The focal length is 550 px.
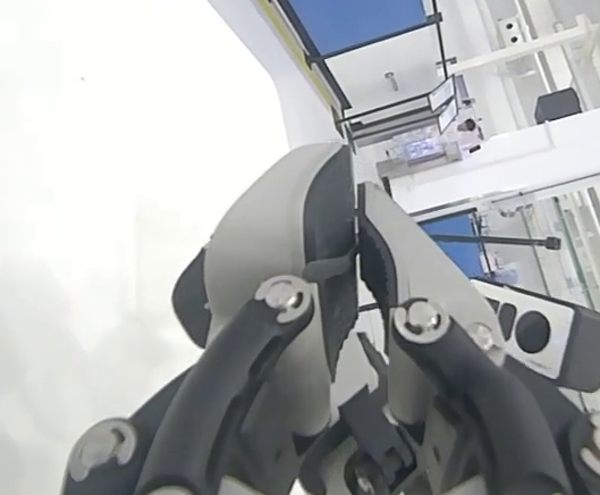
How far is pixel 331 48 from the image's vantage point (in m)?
3.261

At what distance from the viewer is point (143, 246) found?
1.269 ft

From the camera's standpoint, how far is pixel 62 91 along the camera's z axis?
0.332 m

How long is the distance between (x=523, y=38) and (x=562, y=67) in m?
0.449

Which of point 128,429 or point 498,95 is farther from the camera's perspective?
point 498,95

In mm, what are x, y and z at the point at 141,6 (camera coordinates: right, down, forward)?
(-139, -211, 442)

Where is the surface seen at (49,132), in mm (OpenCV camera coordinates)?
(-149, -69, 316)

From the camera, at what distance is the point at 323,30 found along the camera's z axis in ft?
10.127

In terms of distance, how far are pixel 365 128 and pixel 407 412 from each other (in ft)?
13.985

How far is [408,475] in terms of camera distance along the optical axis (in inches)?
7.97

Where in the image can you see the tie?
[330, 270]

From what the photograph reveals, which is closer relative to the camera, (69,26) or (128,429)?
(128,429)

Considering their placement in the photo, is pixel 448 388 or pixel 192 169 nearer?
pixel 448 388

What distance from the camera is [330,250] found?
121 millimetres

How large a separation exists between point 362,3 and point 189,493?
320.0 centimetres

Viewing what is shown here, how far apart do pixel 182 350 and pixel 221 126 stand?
260 mm

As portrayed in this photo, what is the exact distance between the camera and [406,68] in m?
3.678

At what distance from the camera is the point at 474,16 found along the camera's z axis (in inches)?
177.92
